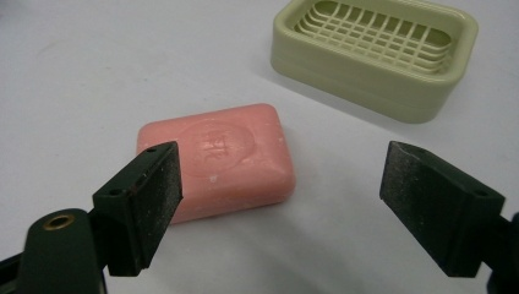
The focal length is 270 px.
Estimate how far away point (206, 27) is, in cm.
23.8
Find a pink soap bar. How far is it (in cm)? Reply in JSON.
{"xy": [236, 169], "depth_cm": 12.5}
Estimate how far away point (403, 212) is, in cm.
8.7
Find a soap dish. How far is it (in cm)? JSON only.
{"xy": [378, 52], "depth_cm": 19.0}
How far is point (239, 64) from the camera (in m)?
0.21
